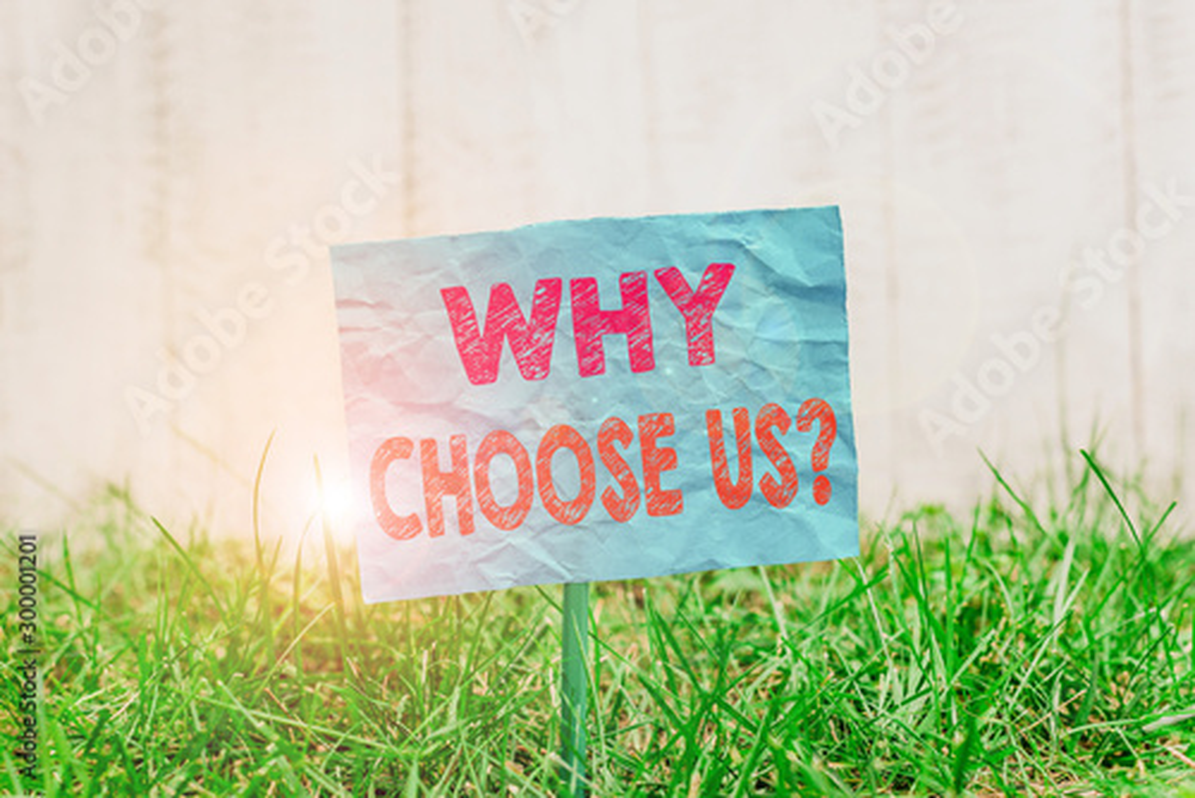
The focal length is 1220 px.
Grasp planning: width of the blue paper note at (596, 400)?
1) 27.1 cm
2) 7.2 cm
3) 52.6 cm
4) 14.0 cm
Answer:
4) 14.0 cm
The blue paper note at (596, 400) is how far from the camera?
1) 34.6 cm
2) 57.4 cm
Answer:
1) 34.6 cm
